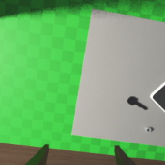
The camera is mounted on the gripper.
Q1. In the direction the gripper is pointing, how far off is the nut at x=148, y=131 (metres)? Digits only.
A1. 0.238

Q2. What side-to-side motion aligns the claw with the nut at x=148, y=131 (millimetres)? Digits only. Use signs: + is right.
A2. +163

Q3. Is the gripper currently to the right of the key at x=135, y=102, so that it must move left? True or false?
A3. false

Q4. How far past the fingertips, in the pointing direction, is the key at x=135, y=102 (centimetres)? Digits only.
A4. 23.7

